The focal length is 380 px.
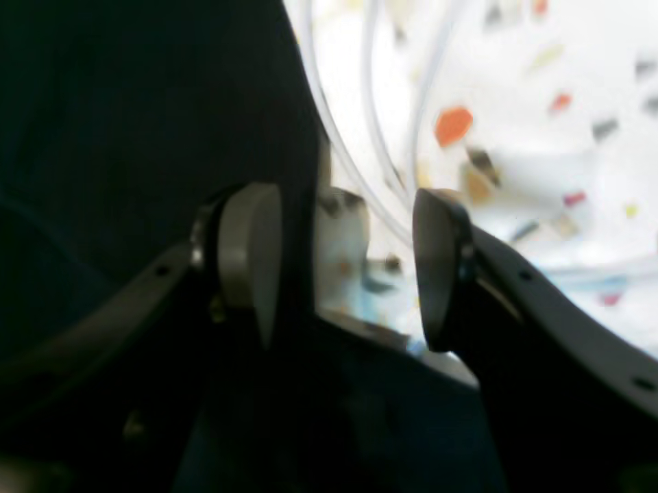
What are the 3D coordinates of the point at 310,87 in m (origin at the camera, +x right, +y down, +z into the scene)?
(-0.006, -0.057, 0.134)

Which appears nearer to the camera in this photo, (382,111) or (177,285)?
(177,285)

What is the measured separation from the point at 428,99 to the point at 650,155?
0.073 meters

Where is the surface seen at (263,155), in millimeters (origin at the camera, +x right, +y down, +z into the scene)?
(-22, -31, 130)

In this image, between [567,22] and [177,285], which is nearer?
[177,285]

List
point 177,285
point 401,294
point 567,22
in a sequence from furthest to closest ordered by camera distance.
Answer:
point 401,294, point 567,22, point 177,285

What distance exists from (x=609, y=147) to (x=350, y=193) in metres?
0.087

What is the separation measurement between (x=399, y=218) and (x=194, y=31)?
9.5 cm

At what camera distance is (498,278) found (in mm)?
75

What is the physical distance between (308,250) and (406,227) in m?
0.040

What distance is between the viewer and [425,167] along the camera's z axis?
134 millimetres

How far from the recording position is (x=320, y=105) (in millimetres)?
136

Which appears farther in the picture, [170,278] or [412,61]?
[412,61]

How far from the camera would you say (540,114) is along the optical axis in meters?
0.120

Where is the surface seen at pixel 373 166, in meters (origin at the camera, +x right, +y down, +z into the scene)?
(0.017, -0.030, 0.139)

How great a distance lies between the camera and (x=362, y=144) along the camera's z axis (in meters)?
0.138

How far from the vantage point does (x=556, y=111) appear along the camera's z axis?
0.391 ft

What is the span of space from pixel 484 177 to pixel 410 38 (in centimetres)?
5.3

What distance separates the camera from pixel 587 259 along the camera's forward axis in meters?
0.129

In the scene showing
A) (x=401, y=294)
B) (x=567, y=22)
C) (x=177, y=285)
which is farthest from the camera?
(x=401, y=294)

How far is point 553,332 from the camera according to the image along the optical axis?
0.200ft

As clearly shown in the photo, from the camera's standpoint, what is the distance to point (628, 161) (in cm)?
11.8

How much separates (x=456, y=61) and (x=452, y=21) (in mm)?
12
